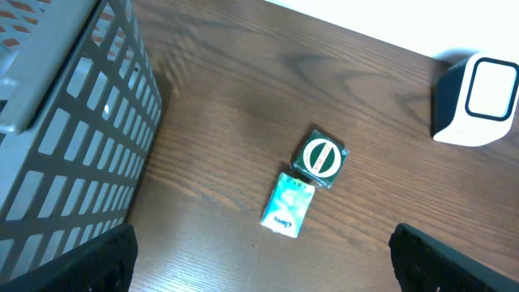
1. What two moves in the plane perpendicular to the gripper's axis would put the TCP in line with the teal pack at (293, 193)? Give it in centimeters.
right 4.3, down 14.1
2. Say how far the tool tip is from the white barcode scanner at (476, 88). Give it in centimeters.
42.9
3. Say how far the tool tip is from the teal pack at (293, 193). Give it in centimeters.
26.5
